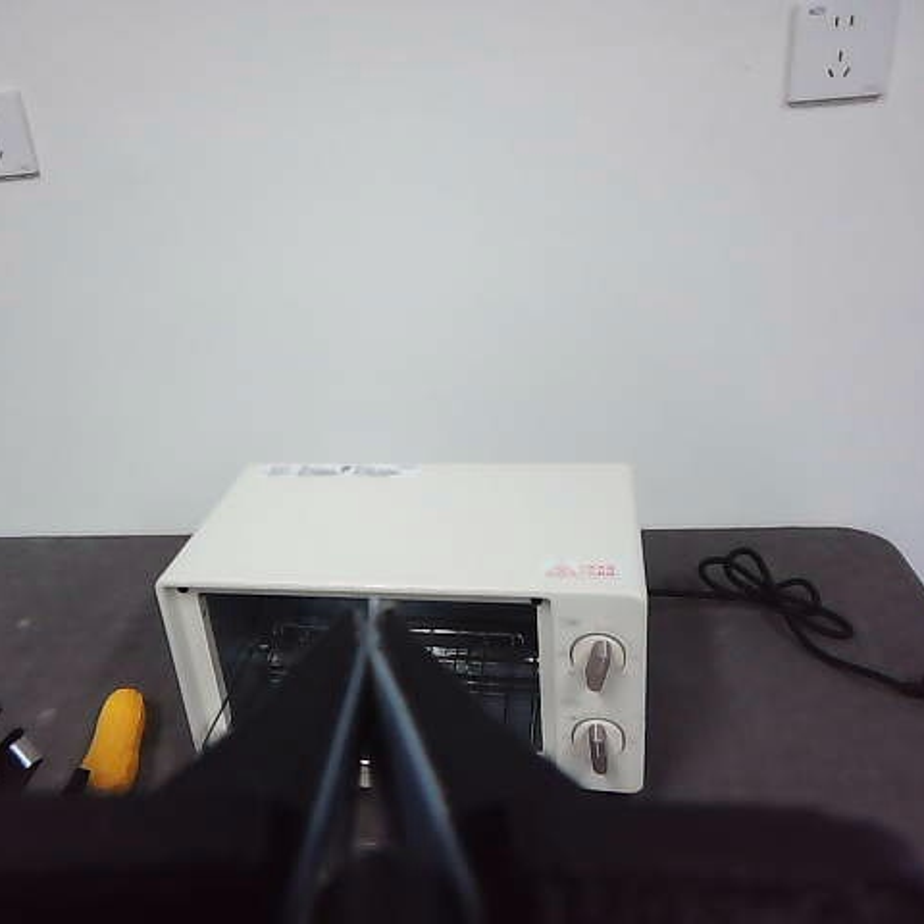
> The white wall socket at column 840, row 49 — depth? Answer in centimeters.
Roughly 81.4 centimeters.
